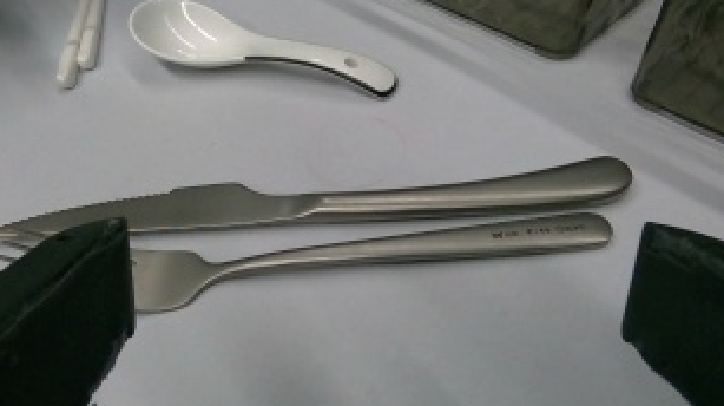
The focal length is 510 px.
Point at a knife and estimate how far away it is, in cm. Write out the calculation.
Location: (215, 206)
Endpoints: (2, 224), (630, 179)
Apparent size = sqrt((630 - 2)^2 + (224 - 179)^2) = 630 px
Actual size: about 22.9 cm
Distance from the camera = focal length * actual size / apparent size = 510 * 22.9 / 630 = 18.5 cm
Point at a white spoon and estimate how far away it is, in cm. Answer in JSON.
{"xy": [180, 29], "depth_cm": 25.2}
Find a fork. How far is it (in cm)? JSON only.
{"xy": [173, 272], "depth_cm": 17.3}
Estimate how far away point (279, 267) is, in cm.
16.9
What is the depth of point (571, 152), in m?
0.187
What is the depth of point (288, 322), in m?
0.157
